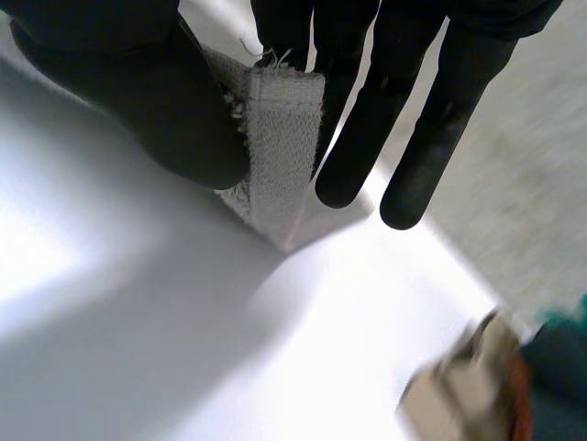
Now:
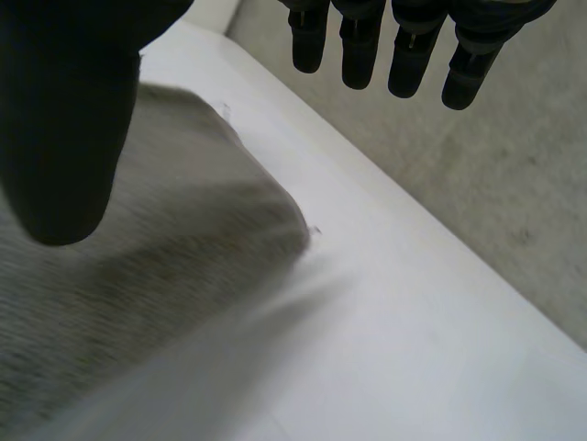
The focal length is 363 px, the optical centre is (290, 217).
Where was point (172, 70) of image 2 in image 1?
out of view
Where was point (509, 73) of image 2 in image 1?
out of view
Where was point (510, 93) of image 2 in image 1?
out of view
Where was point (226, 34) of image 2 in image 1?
out of view
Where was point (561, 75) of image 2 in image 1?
out of view
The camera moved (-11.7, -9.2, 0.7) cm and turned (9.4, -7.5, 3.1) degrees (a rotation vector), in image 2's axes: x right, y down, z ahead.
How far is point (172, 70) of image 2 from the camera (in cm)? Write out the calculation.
Same point in image 1: out of view, so can't triangulate
Depth ≈ 48.9 cm
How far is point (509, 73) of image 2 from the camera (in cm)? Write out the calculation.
Same point in image 1: out of view, so can't triangulate
Depth ≈ 56.5 cm
